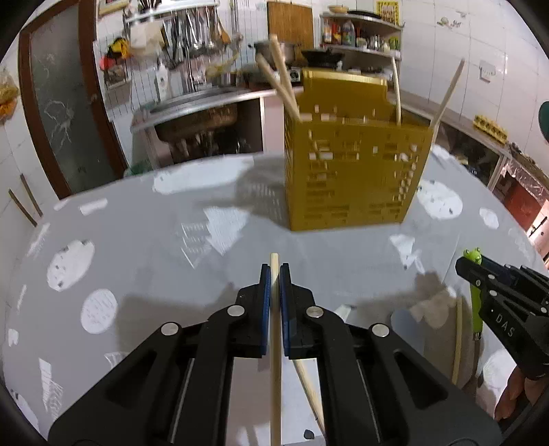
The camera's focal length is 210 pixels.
(1) From the camera, how far is point x=214, y=299? Round it.
Solution: About 0.18 m from the camera.
(2) Tell me the distance from the viewpoint to point x=242, y=312. Round it.
Solution: 0.07 m.
(3) Distance of point x=413, y=342 from the lens? Round it.
Solution: The depth is 0.13 m.
(4) Point x=427, y=80 closer than 3 m to the lens? (yes/no)
Solution: Yes
(5) Give the depth of point x=288, y=379 relative to the camera. Round it.
Solution: Roughly 0.13 m from the viewpoint.
(6) Please tell me the depth of point x=422, y=187 as seen from the camera. Round it.
Solution: 0.29 m or so.
